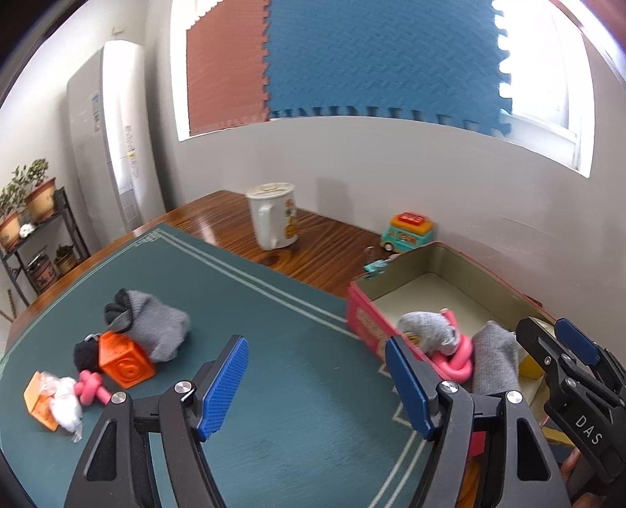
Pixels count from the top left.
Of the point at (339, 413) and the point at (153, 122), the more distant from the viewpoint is the point at (153, 122).
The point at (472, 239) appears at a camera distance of 323 millimeters.
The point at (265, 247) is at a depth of 409 millimeters.
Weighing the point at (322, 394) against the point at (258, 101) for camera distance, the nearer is the point at (322, 394).
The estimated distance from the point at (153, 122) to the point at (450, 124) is 1490 millimeters.
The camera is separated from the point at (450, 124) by 283 millimeters.
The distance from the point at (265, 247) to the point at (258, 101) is 438 millimeters.
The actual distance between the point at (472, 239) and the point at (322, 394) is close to 319 millimeters.
